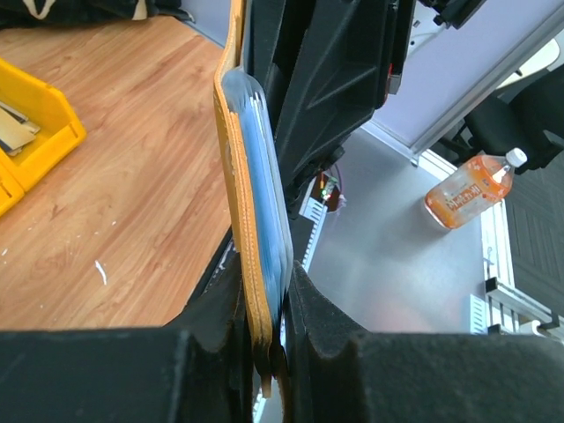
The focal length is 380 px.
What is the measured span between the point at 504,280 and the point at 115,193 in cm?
79.0

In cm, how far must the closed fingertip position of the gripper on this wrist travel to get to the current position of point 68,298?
38.2

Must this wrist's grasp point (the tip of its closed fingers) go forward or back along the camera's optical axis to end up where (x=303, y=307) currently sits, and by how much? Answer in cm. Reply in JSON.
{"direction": "back", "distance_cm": 5.6}

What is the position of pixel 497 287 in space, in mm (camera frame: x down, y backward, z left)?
(152, -759, -428)

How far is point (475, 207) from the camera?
2.474ft

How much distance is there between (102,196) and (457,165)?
239.5 centimetres

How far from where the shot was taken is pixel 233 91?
0.11 m

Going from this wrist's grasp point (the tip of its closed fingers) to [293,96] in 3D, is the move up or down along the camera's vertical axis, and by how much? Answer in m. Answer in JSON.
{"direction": "up", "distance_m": 0.064}

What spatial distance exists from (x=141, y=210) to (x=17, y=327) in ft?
0.67

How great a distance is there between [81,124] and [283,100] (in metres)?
0.51

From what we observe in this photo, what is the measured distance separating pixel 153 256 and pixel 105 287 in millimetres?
73

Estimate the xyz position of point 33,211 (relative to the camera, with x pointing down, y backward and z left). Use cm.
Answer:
(0.1, -46.3, 30.9)

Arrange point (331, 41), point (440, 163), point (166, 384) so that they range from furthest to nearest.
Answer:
point (440, 163) > point (331, 41) > point (166, 384)

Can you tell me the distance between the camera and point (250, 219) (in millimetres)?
100

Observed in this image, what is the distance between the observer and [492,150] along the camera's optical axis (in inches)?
82.03

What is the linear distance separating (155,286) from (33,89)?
11.69 inches

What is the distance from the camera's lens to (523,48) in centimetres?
70.7

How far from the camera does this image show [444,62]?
0.78m

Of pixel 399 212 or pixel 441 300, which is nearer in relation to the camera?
pixel 441 300

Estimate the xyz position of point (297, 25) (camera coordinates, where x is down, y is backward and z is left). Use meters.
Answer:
(-0.074, -0.152, -0.006)

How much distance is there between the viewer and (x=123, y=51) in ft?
2.22

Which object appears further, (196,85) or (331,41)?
(196,85)

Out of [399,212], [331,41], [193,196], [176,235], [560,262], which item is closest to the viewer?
[331,41]

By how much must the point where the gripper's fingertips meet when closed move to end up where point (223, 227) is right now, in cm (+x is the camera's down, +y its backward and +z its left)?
(0.5, -42.8, 8.5)

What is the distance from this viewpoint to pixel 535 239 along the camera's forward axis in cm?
267.5

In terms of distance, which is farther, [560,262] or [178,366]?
[560,262]

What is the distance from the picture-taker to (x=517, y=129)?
230.6 cm
